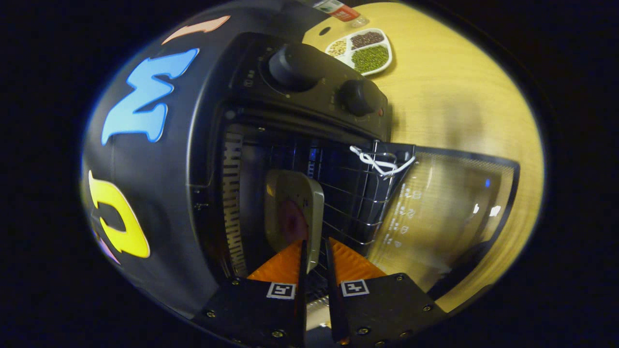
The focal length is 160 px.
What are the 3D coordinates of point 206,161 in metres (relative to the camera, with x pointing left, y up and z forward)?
(0.054, 0.009, 0.067)

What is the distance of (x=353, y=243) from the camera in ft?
0.542

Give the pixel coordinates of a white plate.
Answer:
(290, 203)

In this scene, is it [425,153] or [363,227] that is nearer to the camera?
[425,153]

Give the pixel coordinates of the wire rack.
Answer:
(352,203)

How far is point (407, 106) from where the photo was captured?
0.147 m

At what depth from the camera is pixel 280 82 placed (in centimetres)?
7.3

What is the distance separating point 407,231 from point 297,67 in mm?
213

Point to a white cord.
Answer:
(379, 166)

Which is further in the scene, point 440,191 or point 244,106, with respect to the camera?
point 440,191

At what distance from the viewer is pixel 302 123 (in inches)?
3.89

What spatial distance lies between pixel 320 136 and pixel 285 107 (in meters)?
0.040

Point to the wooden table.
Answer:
[459,106]

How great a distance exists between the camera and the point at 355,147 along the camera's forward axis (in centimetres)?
13.8

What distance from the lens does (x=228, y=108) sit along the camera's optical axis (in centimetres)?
6.7

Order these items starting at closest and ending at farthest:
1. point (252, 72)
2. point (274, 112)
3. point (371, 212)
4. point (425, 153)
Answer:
point (252, 72)
point (274, 112)
point (425, 153)
point (371, 212)

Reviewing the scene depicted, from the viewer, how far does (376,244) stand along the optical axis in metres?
0.187

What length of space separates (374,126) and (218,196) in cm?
15.3

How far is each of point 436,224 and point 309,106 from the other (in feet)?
0.616

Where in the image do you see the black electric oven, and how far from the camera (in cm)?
(309, 96), 8.9 cm

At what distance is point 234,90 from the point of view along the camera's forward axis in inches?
2.41

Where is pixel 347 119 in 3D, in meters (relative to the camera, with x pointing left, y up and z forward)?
(-0.030, 0.053, 0.115)
